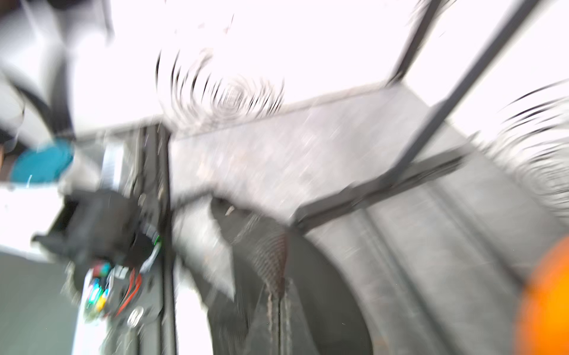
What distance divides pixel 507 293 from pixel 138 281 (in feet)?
1.902

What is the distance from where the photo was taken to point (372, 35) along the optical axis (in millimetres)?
531

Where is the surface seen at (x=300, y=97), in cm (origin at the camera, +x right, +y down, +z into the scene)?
(6.6, -22.5, 60.4)

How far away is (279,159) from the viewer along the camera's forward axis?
455 millimetres

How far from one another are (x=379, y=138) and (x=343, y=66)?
0.767 feet

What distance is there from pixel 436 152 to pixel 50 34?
0.793 meters

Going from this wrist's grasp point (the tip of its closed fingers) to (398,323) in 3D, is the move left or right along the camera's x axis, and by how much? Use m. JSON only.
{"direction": "right", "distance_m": 0.176}

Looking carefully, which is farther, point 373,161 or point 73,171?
point 373,161

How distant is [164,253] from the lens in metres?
0.338

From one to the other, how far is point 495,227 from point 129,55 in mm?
770

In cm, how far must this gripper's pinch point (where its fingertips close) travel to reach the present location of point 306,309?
20.8

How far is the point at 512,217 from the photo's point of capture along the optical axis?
383mm

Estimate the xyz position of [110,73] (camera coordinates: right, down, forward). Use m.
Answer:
(-0.344, -0.198, 0.405)

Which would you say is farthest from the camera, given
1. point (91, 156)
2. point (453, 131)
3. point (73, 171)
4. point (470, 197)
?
point (453, 131)

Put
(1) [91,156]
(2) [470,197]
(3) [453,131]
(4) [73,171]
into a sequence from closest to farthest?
(4) [73,171], (2) [470,197], (1) [91,156], (3) [453,131]

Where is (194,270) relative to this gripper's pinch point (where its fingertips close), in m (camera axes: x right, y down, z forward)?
(-0.134, 0.088, 0.218)

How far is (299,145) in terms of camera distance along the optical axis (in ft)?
1.574

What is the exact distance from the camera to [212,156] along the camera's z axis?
0.457 metres

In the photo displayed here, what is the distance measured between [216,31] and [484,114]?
0.656 metres

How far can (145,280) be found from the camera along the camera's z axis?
1.019 ft

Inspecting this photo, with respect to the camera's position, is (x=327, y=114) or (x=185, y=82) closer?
(x=185, y=82)

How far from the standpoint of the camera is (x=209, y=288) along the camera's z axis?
295mm

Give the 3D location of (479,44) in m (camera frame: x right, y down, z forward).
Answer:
(0.476, -0.293, 0.469)

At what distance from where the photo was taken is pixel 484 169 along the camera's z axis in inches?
17.44

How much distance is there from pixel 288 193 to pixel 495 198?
0.423 meters

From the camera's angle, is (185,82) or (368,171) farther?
(185,82)

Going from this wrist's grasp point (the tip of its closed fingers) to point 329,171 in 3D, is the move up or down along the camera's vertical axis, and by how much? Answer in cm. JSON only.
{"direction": "up", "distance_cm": 6.2}
